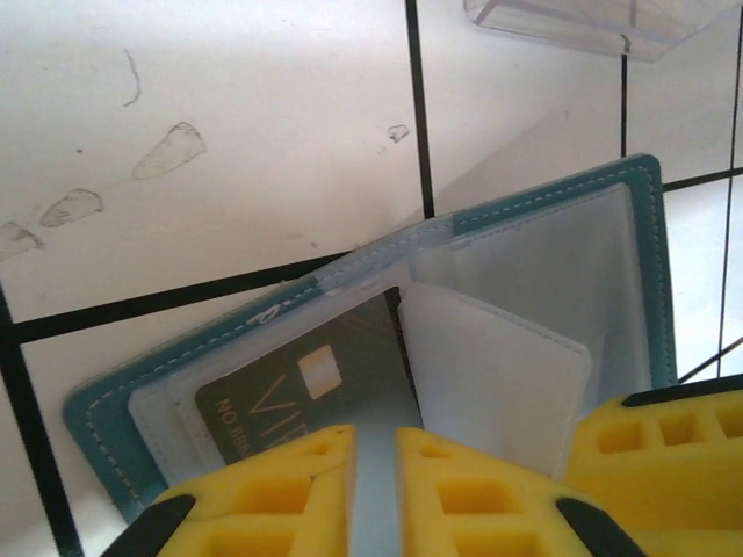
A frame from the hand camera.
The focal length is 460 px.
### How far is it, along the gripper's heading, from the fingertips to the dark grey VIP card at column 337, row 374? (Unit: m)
0.020 metres more.

